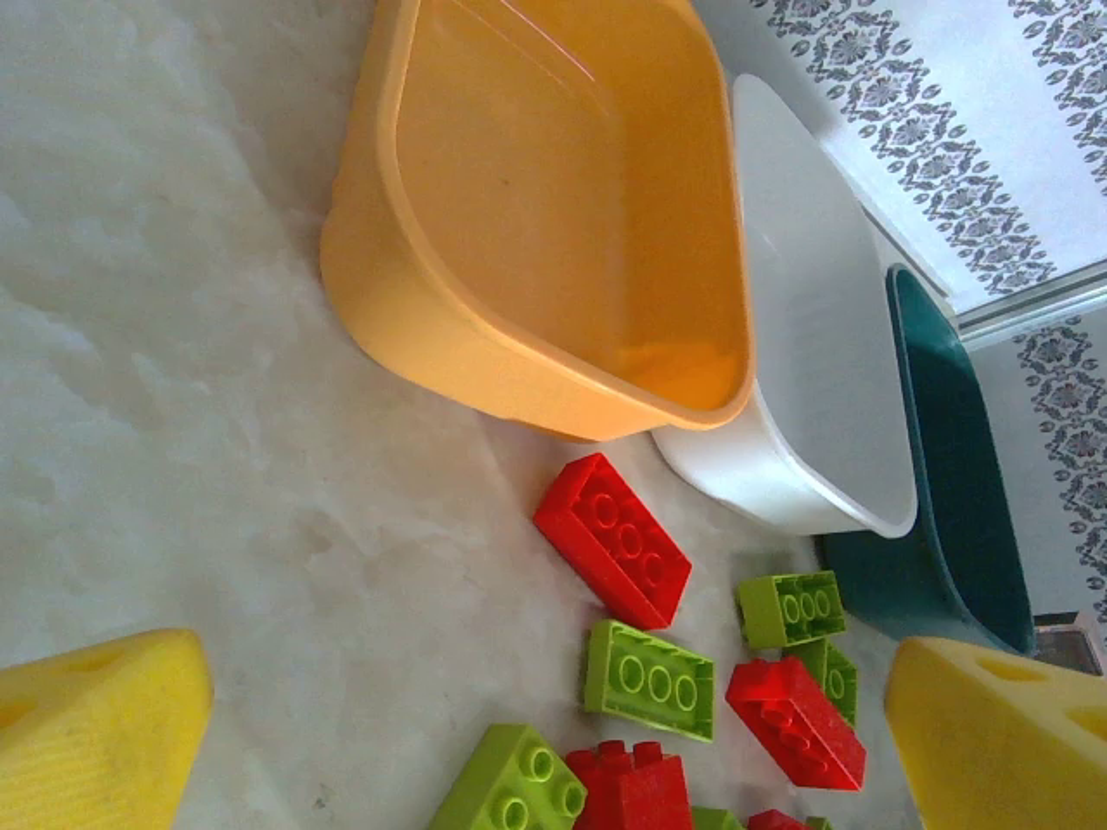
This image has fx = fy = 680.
Question: Quick one: the red lego near (609, 538) narrower than 3in? Return a boolean.
Answer: true

Question: In camera terms, the target is the red lego near (609, 538): what left/right, up/down and forward/back move should the orange-yellow bin near (435, 279) make to get there? Answer in inches. Use signs: + is left and up and forward.
Answer: -2.0, -3.1, +3.4

